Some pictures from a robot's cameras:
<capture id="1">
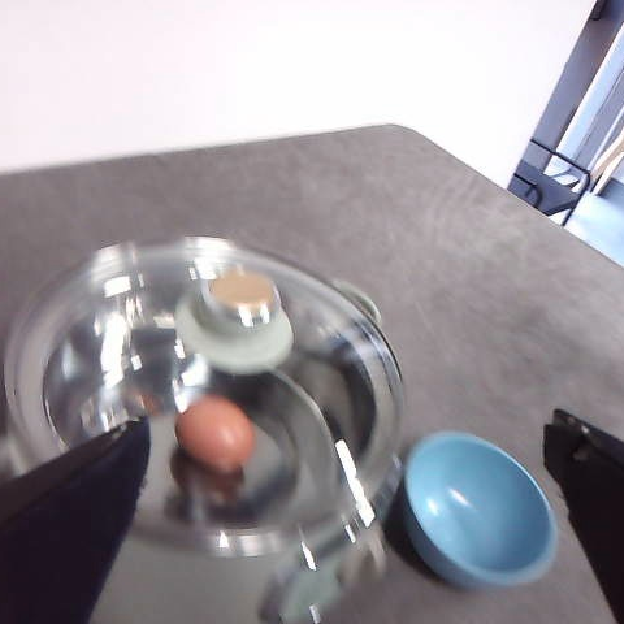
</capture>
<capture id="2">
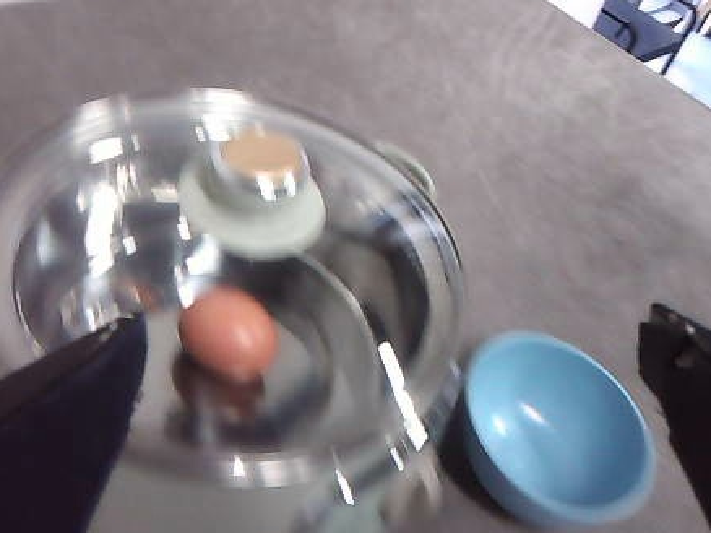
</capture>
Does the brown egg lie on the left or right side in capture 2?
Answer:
left
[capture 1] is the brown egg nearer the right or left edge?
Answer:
left
